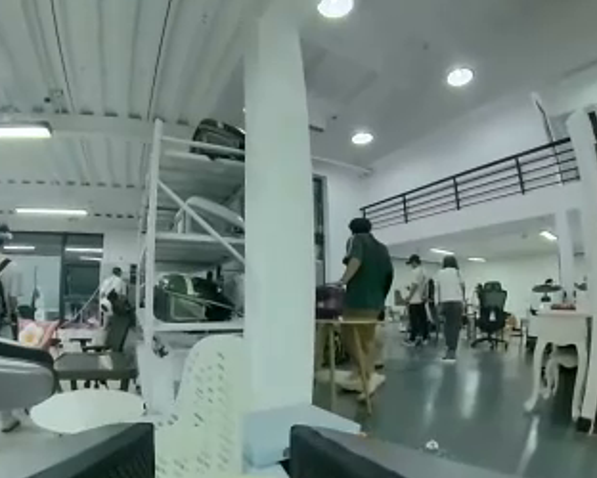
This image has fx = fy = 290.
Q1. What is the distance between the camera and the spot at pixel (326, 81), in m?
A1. Approximately 5.833 meters.

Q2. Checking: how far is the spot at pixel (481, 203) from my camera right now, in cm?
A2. Approximately 588.8 centimeters.

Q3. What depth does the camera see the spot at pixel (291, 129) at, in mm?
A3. Approximately 1397 millimeters.

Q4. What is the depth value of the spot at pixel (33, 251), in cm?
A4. Approximately 400.6 centimeters.

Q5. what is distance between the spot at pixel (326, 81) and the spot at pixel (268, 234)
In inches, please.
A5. Approximately 222.0 inches.

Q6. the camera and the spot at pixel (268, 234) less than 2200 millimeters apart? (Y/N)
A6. Y.

